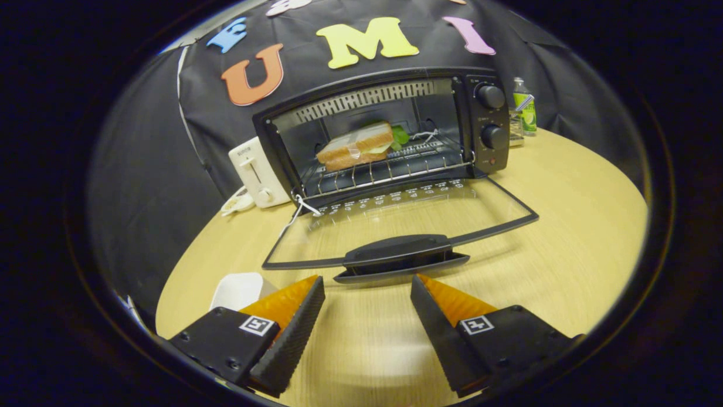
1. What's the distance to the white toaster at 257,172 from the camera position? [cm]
31.0 centimeters.
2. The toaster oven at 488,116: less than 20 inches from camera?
yes
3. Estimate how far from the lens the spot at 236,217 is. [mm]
Its depth is about 391 millimeters.
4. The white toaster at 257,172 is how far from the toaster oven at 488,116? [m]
The distance is about 0.375 meters.
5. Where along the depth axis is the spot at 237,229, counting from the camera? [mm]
The camera is 334 millimeters from the spot at 237,229.
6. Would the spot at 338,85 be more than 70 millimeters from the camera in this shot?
yes
